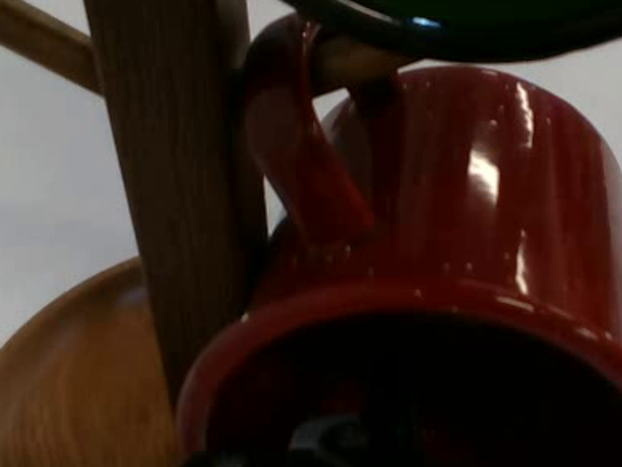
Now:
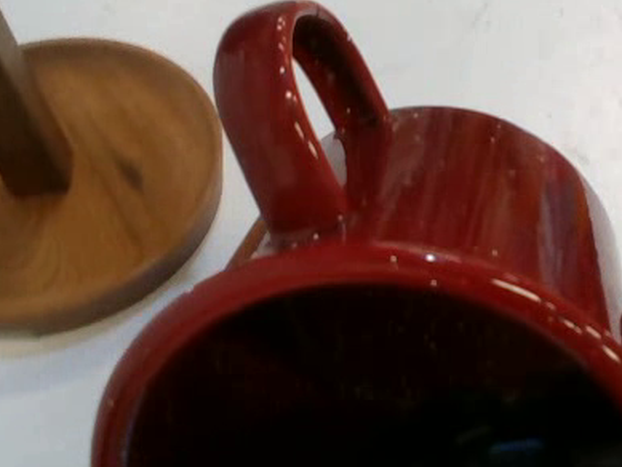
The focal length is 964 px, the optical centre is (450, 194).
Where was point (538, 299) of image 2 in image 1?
moved
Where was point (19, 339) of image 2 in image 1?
out of view
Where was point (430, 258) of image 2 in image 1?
moved
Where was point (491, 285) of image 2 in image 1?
moved
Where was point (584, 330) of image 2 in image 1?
moved
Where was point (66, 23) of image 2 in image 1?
hidden
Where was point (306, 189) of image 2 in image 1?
moved
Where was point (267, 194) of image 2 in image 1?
moved
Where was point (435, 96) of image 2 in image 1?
out of view
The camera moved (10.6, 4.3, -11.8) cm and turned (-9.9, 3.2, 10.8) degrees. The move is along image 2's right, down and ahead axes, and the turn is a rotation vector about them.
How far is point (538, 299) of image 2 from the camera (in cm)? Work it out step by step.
Same point in image 1: it moved, so can't triangulate
Depth by eye ≈ 12.7 cm
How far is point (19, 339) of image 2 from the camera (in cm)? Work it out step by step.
Same point in image 1: out of view, so can't triangulate
Depth by eye ≈ 36.8 cm
